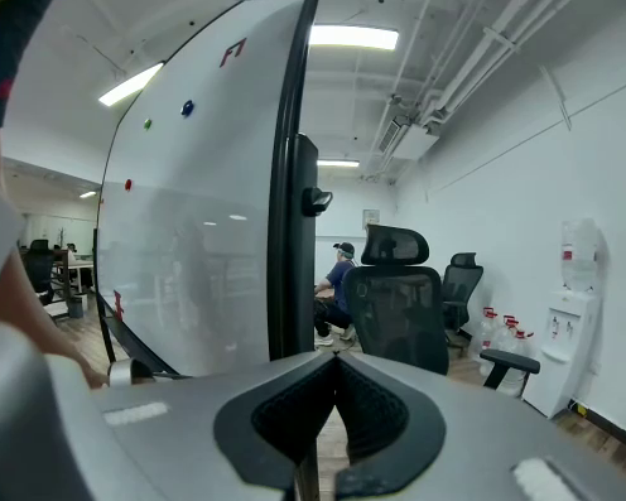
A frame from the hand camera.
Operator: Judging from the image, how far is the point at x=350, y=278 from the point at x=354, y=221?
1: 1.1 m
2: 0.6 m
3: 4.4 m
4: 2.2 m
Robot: 3
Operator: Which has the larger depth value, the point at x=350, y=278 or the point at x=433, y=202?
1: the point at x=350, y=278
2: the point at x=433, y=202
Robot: 2
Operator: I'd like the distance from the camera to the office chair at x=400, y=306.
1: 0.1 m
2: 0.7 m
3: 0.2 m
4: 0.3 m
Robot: 2
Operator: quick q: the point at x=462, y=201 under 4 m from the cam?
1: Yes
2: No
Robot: 1
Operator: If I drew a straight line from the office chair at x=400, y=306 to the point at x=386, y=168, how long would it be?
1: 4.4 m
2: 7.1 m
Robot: 1
